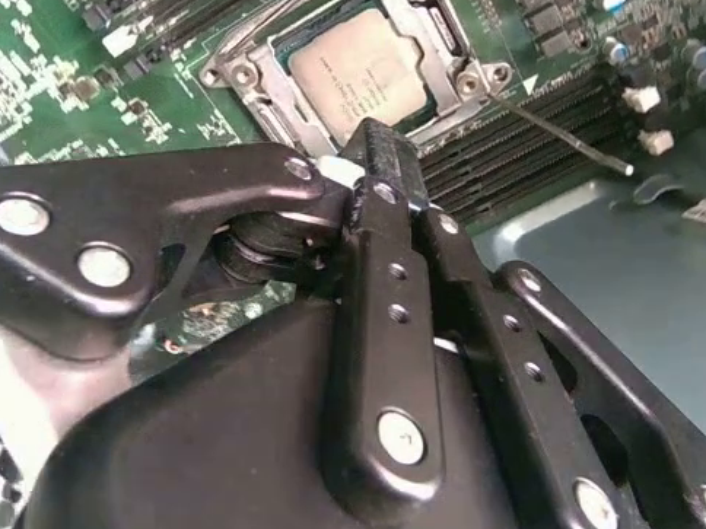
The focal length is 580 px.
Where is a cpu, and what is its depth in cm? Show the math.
Position in the image: (352, 79)
Endpoints: (312, 105), (416, 46)
Size in the image = sqrt((416 - 312)^2 + (105 - 46)^2) = 120 px
True size ≈ 4.4 cm
Distance = focal length * true size / size in the image = 580 * 4.4 / 120 = 21.3 cm
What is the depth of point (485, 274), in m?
0.114
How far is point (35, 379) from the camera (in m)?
0.064
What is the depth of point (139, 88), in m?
0.223
